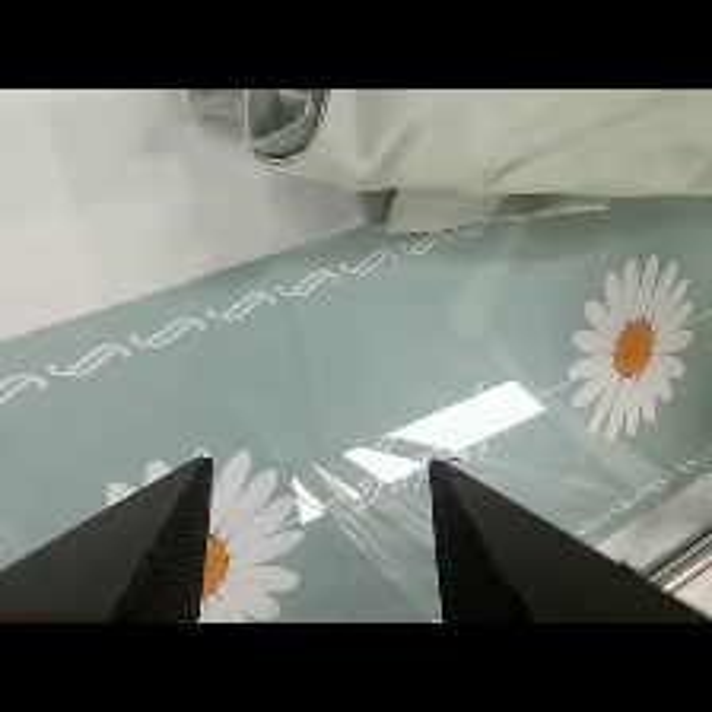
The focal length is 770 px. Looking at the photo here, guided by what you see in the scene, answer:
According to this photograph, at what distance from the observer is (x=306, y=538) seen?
38.2cm

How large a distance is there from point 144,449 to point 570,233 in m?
0.263

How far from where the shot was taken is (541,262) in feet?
1.390

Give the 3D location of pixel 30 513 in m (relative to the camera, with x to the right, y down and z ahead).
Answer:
(-0.120, 0.058, 0.305)

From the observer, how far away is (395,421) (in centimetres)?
39.5

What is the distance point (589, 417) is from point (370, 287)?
0.639 feet

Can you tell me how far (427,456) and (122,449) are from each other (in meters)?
0.168

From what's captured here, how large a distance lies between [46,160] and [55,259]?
1.41 inches

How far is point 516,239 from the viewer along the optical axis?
0.410 m

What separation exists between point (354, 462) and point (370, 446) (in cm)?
1.2

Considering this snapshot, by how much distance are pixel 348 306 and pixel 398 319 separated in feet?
0.103

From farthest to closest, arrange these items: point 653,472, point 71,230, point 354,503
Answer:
point 653,472 > point 354,503 > point 71,230

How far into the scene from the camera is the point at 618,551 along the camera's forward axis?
53.0 cm

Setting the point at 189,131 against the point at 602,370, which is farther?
the point at 602,370

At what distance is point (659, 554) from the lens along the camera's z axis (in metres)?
0.559

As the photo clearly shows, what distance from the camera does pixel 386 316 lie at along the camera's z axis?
0.376 m

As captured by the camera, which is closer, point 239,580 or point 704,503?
point 239,580

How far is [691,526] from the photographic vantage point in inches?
22.54

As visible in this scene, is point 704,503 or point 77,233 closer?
point 77,233

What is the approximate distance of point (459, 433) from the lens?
0.422 metres

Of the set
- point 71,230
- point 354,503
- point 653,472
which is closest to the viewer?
point 71,230

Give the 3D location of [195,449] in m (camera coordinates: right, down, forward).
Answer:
(-0.060, 0.036, 0.337)

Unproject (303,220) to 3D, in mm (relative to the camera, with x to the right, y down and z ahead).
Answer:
(-12, -65, 339)
